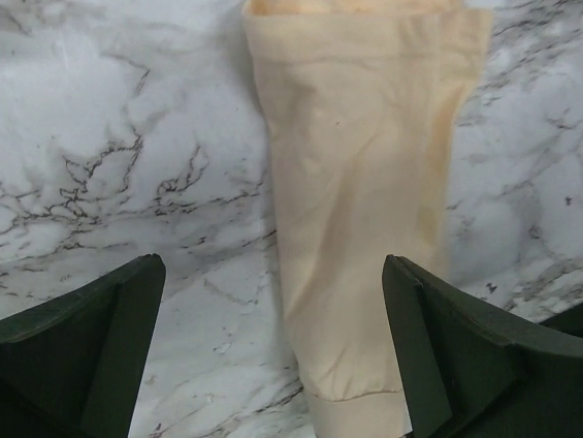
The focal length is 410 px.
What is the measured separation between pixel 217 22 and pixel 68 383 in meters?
0.139

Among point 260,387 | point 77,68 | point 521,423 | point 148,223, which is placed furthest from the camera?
point 260,387

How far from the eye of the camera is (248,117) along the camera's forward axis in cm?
17.8

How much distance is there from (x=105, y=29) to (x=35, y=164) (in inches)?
2.29

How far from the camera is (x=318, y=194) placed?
185 mm

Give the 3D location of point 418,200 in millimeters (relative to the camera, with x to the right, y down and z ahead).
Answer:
(64, -9, 204)

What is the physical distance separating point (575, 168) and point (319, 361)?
0.210 meters

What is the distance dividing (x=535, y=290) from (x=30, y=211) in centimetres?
30.8

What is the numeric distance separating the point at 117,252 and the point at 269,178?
0.247 feet

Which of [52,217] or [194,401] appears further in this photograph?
[194,401]

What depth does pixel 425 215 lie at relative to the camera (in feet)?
0.694

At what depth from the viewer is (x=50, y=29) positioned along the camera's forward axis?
0.144 metres

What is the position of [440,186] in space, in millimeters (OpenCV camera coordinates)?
(78, -17, 211)

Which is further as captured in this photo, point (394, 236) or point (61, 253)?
point (394, 236)

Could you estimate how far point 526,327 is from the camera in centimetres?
8.1

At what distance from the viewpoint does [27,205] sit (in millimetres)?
157

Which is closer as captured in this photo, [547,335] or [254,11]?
[547,335]

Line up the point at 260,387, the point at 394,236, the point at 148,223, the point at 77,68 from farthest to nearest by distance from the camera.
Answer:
the point at 260,387
the point at 394,236
the point at 148,223
the point at 77,68

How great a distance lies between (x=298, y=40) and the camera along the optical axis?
0.155 meters

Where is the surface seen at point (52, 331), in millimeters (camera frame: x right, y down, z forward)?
(-48, 23, 81)

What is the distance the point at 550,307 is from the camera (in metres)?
0.296

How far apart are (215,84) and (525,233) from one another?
21.9cm

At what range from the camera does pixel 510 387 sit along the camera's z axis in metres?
0.065
